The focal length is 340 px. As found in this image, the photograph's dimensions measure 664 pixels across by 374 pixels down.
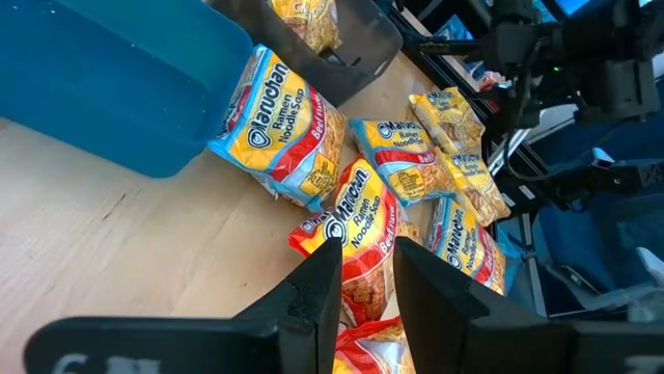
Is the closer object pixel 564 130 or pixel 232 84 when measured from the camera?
pixel 232 84

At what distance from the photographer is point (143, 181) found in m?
0.24

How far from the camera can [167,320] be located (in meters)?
0.04

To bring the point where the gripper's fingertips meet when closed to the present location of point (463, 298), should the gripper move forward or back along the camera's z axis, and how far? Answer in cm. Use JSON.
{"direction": "back", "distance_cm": 4.4}

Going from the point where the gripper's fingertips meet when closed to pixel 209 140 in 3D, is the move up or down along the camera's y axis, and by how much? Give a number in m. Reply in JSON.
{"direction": "up", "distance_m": 0.050}

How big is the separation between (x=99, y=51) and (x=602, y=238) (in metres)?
2.62

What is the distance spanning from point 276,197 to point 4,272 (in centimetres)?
17.1

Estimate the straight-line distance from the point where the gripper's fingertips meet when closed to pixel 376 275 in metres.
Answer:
0.17

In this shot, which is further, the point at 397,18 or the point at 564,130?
the point at 564,130

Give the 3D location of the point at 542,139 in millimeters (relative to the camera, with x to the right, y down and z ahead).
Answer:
(2049, -505, 3298)

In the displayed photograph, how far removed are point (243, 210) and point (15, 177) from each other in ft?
0.46

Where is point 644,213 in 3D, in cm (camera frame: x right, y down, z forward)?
(186.8, 13.6, 200.5)

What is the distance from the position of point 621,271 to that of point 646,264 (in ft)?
1.89

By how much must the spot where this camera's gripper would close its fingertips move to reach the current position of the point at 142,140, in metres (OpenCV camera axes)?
(-0.127, -0.049, 0.092)

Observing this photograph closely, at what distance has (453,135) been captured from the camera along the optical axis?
1.647 ft

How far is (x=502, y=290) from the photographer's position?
0.38m

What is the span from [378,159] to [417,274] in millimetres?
288

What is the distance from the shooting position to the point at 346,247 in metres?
0.26

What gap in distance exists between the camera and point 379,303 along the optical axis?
0.901 ft

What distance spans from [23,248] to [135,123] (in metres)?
0.09

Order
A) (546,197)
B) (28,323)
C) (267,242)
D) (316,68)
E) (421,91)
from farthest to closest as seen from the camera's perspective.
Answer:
(546,197) → (421,91) → (316,68) → (267,242) → (28,323)

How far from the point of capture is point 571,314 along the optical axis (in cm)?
208.2

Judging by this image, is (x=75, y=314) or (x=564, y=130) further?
(x=564, y=130)

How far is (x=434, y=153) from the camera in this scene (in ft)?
1.38

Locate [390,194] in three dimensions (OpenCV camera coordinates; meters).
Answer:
(0.054, 0.004, 0.329)

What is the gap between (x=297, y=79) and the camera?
1.034ft

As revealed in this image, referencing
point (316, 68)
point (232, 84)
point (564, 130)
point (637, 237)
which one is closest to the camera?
point (232, 84)
